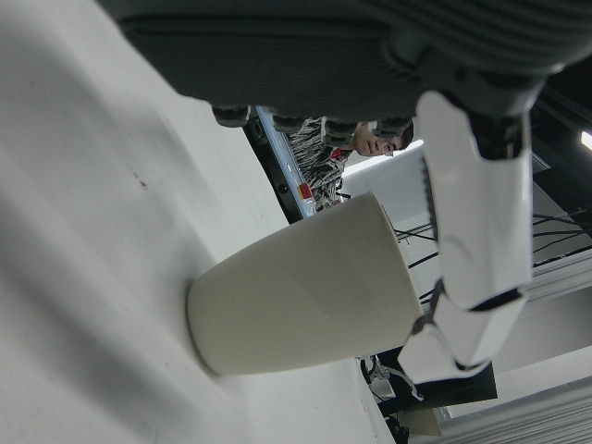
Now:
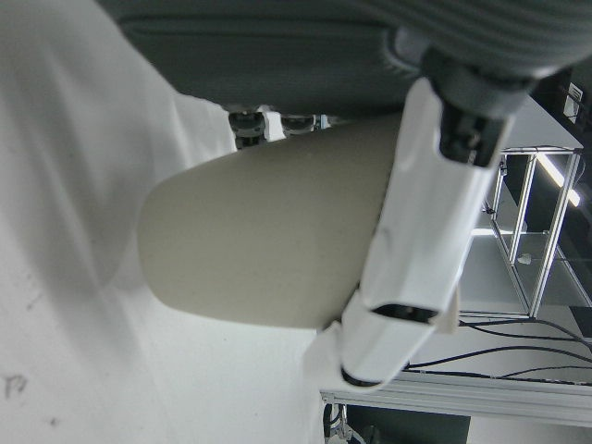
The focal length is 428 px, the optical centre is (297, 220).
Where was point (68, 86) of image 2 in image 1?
[90, 253]
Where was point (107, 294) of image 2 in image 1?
[186, 395]
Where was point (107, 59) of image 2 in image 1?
[102, 206]
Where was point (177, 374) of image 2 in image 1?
[253, 419]
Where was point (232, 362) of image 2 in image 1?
[284, 378]
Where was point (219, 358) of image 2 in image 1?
[274, 383]
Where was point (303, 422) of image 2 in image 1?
[350, 385]
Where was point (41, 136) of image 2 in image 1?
[93, 310]
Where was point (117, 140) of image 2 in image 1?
[137, 266]
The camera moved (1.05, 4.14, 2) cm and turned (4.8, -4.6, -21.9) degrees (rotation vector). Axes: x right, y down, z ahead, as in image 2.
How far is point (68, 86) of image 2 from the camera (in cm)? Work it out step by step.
In image 1: (90, 253)
Lens distortion: small
Without the rotation = (90, 253) rotated by (-4.8, 4.6, 21.9) degrees = (126, 216)
Disparity in y = 216 - 86 = 130 px
Pixels from centre = 216 - 220 = -4 px
Depth = (focal length * move down - pixels from centre * move ahead) / disparity = (428 * 4.14 - (-4) * 2) / 130 = (1771.92 - (-8)) / 130 = 1779.92 / 130 = 13.7 cm
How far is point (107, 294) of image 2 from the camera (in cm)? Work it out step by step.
In image 1: (186, 395)
Lens distortion: small
Without the rotation = (186, 395) rotated by (-4.8, 4.6, 21.9) degrees = (154, 384)
Disparity in y = 384 - 294 = 90 px
Pixels from centre = 384 - 220 = 164 px
Depth = (focal length * move down - pixels from centre * move ahead) / disparity = (428 * 4.14 - 164 * 2) / 90 = (1771.92 - 328) / 90 = 1443.92 / 90 = 16.0 cm
